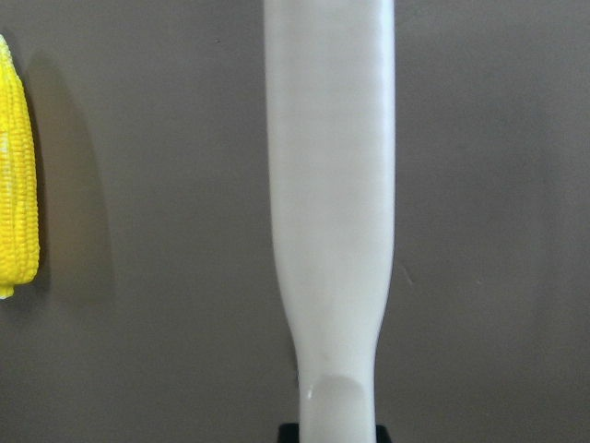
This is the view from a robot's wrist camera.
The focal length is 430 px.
(1) Distance from point (x=119, y=295) to point (x=165, y=274) (mm)?
Solution: 42 millimetres
(2) Distance from point (x=187, y=158) to point (x=50, y=77) (mm)?
Solution: 126 millimetres
(3) Distance from point (x=432, y=128) to point (x=123, y=263) (mm)?
Solution: 246 millimetres
(4) camera to point (x=432, y=128) distance pls
Give it in mm.
Solution: 283 millimetres
(5) how far away is point (x=119, y=295) from the camera in this shot
Give it in mm.
Solution: 329 millimetres
(6) If I'm looking through this camera, how far away is point (x=513, y=420) (mm)?
Solution: 286 millimetres
(7) Tell me the distance between the camera and point (x=165, y=274). Give it in mm.
Solution: 322 millimetres
(8) depth from camera for point (x=50, y=77)
Give it in mm.
Solution: 325 millimetres
